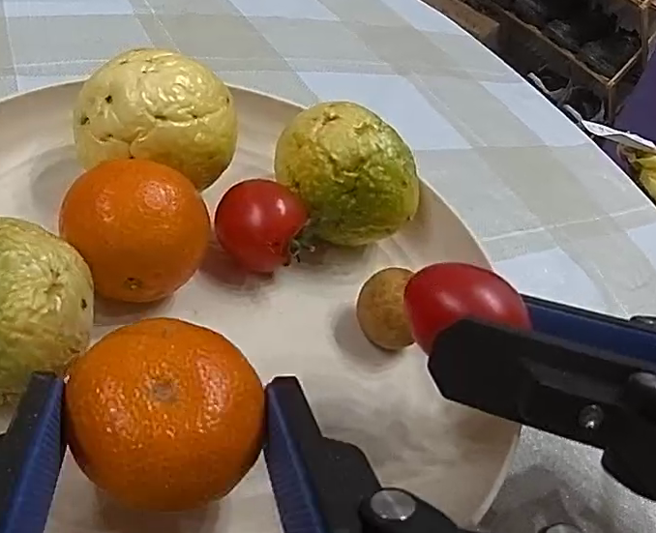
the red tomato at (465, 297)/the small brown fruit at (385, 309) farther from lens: small brown fruit
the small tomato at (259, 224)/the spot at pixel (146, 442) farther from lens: small tomato at (259, 224)
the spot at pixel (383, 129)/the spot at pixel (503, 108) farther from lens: spot at pixel (503, 108)
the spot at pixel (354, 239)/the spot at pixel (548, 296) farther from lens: spot at pixel (548, 296)
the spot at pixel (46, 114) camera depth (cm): 18.9
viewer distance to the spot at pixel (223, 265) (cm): 19.0
